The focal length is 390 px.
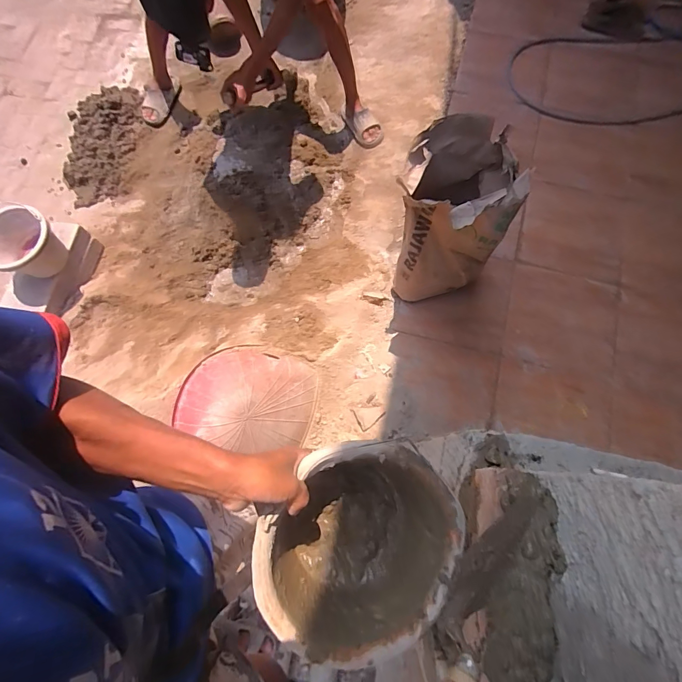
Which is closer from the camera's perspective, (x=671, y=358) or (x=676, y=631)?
(x=676, y=631)

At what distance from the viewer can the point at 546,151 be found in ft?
5.041

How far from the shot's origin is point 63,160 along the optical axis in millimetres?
1719

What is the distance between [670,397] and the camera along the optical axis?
4.395ft

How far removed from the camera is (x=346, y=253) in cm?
157.6

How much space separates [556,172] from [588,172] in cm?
12.6

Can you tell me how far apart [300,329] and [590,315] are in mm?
1028

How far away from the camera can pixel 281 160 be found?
1.617 metres

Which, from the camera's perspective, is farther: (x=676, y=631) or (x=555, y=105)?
(x=555, y=105)

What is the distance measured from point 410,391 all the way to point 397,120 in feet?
3.889

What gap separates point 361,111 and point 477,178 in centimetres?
81.4

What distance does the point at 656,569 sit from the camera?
289 mm

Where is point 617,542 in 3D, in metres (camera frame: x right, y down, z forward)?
(0.238, 0.173, 0.332)

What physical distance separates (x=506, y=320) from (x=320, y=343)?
0.663 m

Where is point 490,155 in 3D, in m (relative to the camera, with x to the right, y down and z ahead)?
(0.404, -0.500, 1.038)

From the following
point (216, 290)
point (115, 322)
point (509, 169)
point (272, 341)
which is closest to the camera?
point (509, 169)

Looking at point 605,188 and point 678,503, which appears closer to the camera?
point 678,503

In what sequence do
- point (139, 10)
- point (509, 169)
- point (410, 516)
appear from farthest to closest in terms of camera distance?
point (139, 10), point (509, 169), point (410, 516)

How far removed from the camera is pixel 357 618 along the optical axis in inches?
19.34

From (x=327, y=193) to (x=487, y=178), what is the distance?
2.489ft

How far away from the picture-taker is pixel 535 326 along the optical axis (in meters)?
1.362

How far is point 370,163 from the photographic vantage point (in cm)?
168.3

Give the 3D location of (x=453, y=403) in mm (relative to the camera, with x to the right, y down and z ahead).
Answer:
(381, 214, 1311)
